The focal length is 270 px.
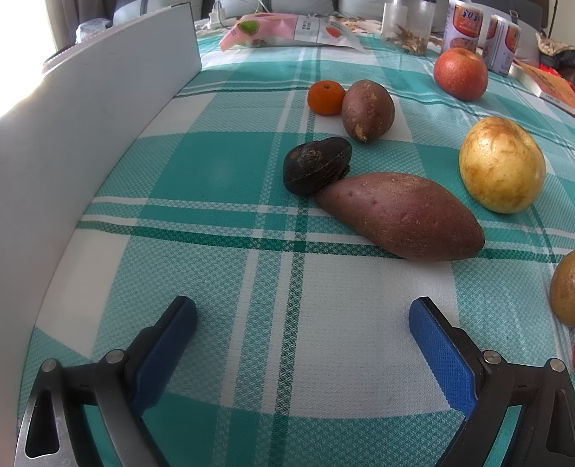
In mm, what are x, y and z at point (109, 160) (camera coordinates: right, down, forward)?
(-144, -57, 176)

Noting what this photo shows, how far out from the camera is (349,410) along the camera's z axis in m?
0.087

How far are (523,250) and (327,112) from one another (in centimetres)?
17.7

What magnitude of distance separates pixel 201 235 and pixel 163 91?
0.190m

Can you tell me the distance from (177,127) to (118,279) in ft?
0.468

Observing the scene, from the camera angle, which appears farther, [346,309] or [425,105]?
[425,105]

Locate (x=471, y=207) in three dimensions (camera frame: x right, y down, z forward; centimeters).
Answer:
(11.5, -1.6, 14.0)

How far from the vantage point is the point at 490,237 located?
0.412ft

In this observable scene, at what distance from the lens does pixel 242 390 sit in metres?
0.094

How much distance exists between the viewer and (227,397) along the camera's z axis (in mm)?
93

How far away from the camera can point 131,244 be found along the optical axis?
0.138 m

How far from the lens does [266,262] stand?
0.421 ft

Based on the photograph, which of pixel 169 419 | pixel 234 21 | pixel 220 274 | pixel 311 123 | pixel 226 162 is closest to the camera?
pixel 169 419

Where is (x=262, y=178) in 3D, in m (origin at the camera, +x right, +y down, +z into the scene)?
(-0.016, -0.034, 0.162)

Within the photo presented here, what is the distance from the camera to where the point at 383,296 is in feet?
0.374

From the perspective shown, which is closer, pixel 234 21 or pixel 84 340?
pixel 84 340

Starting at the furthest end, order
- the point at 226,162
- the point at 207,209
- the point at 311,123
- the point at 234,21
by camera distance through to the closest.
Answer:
the point at 234,21, the point at 311,123, the point at 226,162, the point at 207,209

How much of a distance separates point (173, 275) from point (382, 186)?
0.109 m

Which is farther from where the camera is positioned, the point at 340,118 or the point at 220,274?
the point at 340,118

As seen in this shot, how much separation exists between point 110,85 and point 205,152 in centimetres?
10.3

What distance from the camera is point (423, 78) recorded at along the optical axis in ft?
0.849

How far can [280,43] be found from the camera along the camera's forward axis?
0.327 meters

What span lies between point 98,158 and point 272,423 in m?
0.205
